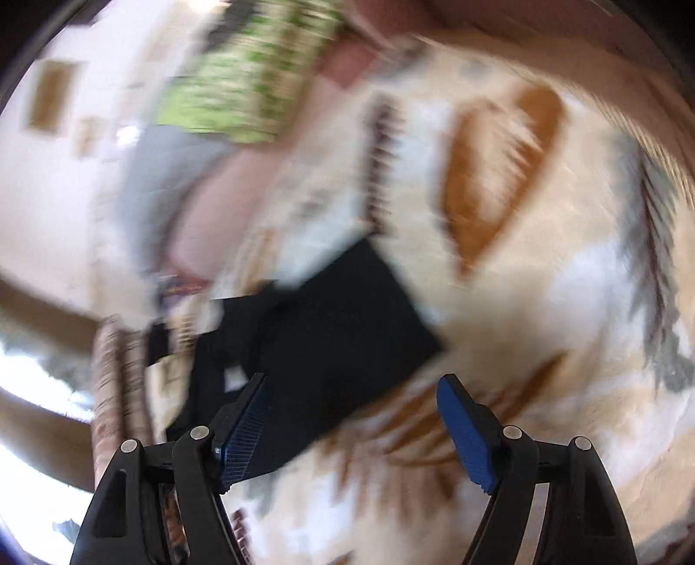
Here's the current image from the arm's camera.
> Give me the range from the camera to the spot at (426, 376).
Roughly 132 millimeters
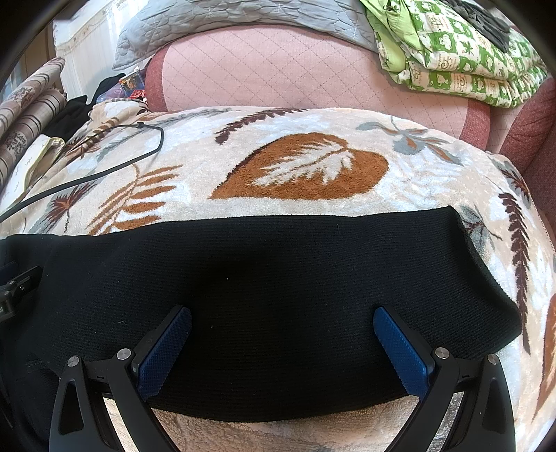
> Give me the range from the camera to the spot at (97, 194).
Roughly 173 millimeters
